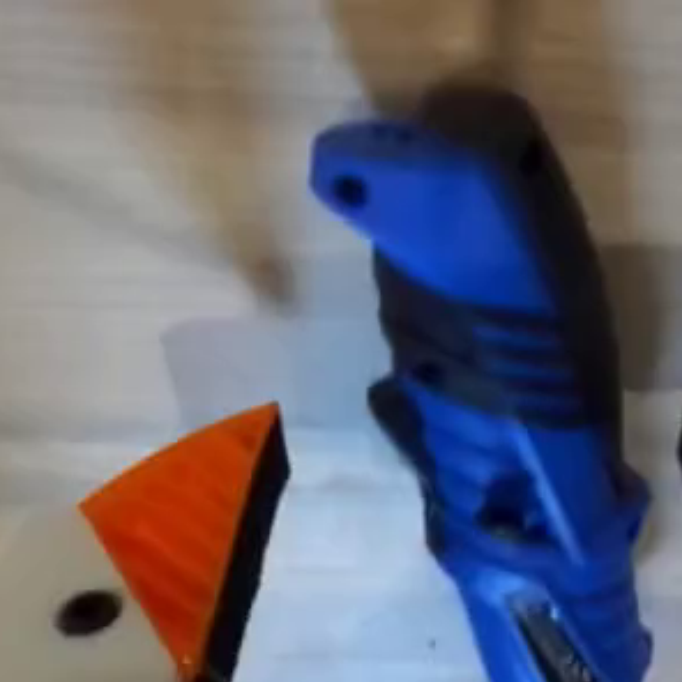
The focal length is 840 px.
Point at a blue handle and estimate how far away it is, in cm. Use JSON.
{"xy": [496, 402], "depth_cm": 17.7}
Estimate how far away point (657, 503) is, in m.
0.256
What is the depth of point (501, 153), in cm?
17.9
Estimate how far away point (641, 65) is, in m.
0.181
